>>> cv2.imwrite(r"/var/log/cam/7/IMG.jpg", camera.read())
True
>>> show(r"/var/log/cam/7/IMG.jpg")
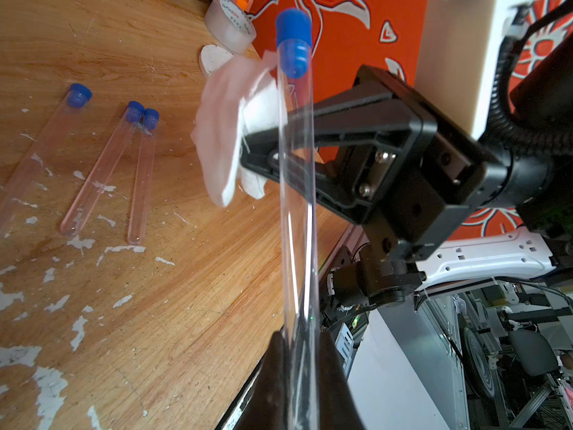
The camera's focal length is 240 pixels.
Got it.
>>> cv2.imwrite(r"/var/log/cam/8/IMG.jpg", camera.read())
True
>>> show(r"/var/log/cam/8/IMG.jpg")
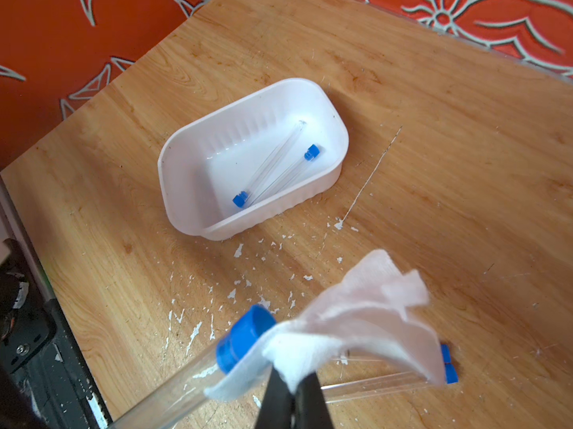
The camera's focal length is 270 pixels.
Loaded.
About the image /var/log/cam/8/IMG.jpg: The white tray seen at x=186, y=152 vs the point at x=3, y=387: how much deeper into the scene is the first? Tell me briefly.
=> Around 10.6 inches deeper.
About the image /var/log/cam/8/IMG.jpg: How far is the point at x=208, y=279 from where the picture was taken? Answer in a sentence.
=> That's 14.3 inches.
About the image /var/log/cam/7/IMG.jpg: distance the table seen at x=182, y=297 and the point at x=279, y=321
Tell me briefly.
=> Roughly 5.1 inches.
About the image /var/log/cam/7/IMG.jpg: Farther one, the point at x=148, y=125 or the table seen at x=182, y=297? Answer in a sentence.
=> The point at x=148, y=125 sits farther back.
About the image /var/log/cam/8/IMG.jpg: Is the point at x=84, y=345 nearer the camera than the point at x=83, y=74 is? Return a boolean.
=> True
